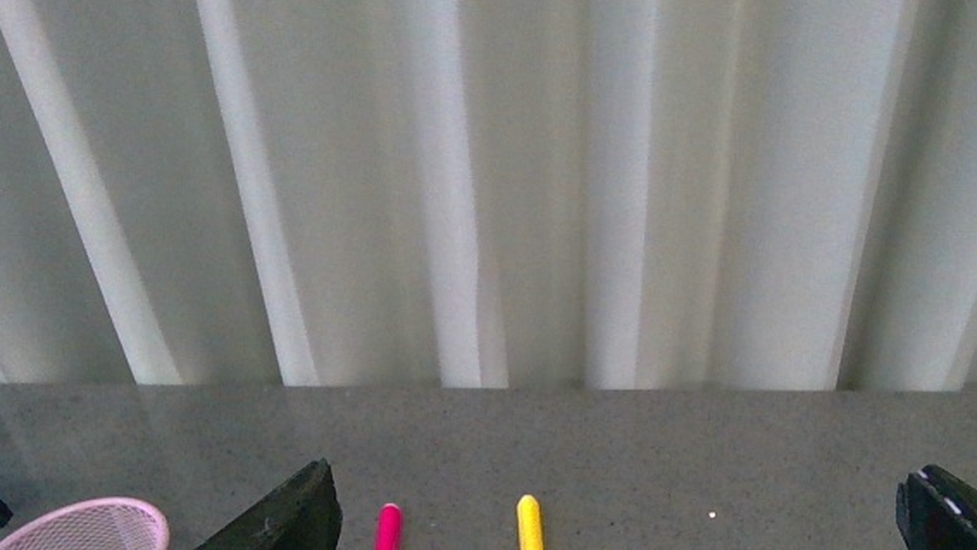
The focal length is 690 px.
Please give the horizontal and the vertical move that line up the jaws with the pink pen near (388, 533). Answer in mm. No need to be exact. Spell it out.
left one hundred twenty-one millimetres, then down two hundred eighty-six millimetres
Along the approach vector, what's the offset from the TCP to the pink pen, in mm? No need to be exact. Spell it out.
two hundred sixty-one millimetres
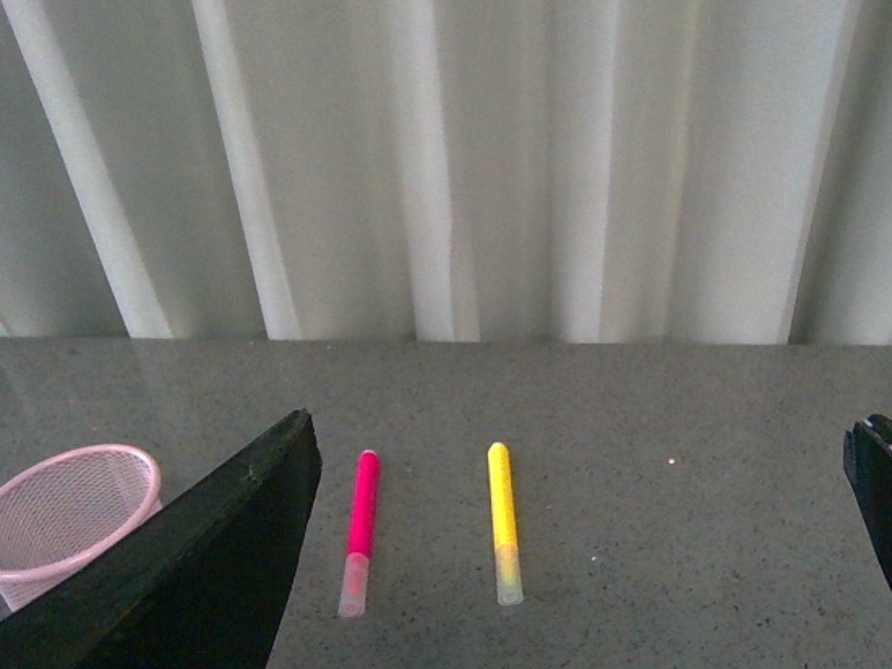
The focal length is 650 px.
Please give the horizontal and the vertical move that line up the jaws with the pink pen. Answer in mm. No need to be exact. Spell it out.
left one hundred fifteen millimetres, then down two hundred eighty-six millimetres
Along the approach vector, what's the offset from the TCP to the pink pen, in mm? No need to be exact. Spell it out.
two hundred twenty-one millimetres
